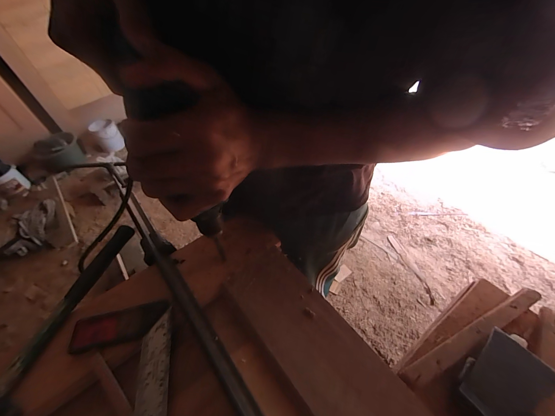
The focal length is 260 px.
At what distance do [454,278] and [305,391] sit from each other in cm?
115.5

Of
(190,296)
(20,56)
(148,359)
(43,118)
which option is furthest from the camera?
(43,118)

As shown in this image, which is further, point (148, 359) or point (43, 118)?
point (43, 118)

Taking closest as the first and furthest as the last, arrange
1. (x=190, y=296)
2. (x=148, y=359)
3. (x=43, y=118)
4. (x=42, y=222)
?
(x=148, y=359)
(x=190, y=296)
(x=42, y=222)
(x=43, y=118)

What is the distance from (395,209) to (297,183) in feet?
4.100

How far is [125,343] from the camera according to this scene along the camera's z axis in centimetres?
33.2

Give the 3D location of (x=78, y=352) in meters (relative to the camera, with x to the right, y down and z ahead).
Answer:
(-0.249, 0.181, 0.327)

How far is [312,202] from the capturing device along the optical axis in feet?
1.352

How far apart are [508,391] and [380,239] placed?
3.535 ft

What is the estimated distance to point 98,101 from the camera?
1865mm

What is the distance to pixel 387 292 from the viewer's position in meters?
1.136

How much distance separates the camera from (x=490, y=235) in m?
1.283

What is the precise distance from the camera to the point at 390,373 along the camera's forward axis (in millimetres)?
305

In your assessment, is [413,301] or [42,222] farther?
[42,222]

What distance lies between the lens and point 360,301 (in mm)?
1124

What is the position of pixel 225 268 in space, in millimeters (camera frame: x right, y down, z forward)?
(-80, 94, 407)

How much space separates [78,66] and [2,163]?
76.4 centimetres

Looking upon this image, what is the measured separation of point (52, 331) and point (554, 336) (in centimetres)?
66.9

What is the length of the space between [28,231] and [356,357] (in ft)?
5.625

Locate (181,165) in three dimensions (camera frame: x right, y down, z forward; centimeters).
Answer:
(-7.0, -3.1, 19.0)

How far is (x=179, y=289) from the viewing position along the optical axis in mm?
379

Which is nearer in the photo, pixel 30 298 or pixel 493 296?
pixel 493 296

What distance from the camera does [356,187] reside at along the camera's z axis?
0.401 meters
